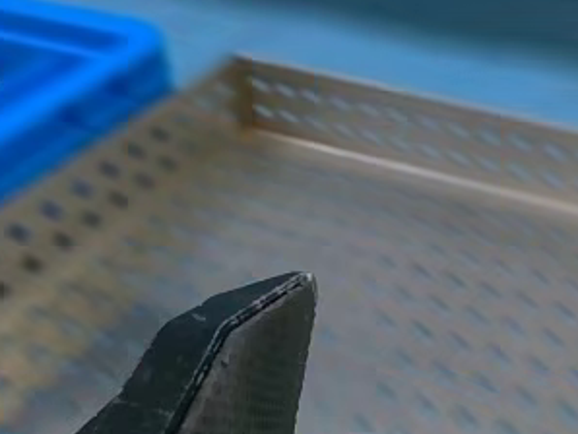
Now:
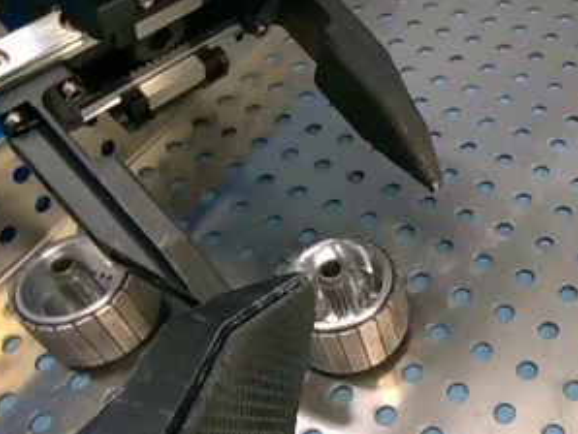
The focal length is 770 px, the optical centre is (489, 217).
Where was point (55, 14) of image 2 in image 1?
out of view
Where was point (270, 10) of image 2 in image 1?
moved
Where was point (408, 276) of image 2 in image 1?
out of view
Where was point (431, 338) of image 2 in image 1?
out of view
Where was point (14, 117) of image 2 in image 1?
out of view
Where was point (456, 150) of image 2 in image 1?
out of view
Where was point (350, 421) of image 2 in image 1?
out of view
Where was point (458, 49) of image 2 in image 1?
hidden
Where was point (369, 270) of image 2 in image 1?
out of view
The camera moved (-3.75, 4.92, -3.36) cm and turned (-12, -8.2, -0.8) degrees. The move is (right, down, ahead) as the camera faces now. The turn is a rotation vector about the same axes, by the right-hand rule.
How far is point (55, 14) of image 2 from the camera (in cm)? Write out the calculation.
Same point in image 1: out of view, so can't triangulate
Estimated depth ≈ 17.7 cm
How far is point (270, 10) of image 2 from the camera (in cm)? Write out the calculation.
Same point in image 1: it moved, so can't triangulate
Estimated depth ≈ 22.2 cm
